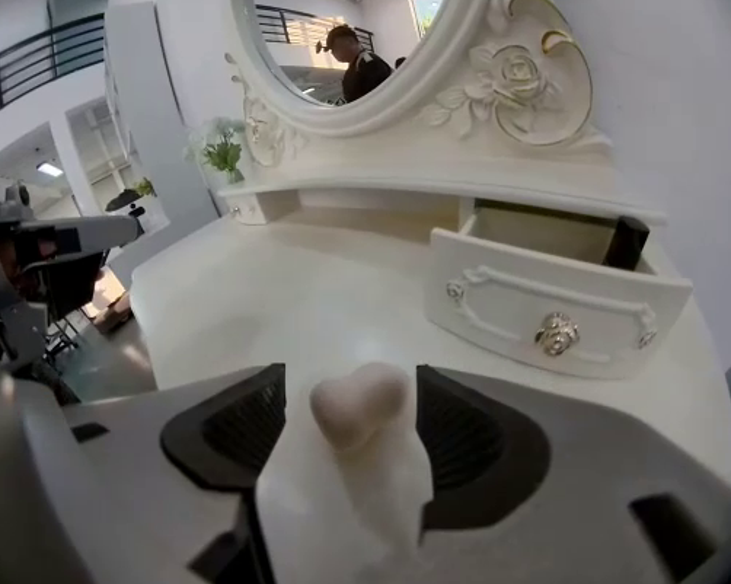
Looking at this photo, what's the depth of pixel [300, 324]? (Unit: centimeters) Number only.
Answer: 19.9
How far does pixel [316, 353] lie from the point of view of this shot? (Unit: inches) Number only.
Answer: 6.8
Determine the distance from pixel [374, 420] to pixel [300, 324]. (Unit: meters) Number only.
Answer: 0.118
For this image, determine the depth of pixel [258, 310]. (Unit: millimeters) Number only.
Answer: 222
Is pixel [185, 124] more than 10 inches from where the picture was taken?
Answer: yes
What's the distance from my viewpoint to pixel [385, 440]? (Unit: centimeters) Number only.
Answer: 11.7
